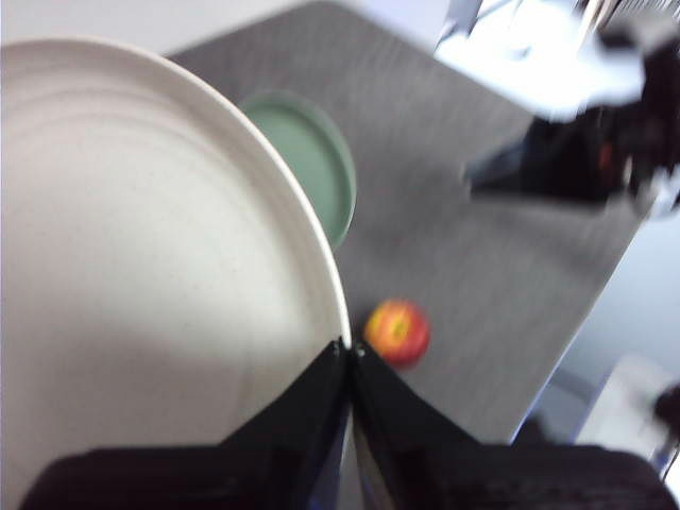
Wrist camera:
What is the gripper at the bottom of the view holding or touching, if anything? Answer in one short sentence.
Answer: It is gripping the rim of a large off-white plate.
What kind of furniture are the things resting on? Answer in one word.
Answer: Table
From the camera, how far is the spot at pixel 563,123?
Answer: 35 centimetres
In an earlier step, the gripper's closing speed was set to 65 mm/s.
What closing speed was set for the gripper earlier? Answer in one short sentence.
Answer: The gripper's closing speed was set to 65 mm/s.
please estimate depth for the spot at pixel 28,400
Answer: 18 centimetres
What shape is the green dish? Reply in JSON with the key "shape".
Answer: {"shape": "round"}
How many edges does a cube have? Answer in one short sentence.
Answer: A cube has 12 edges.
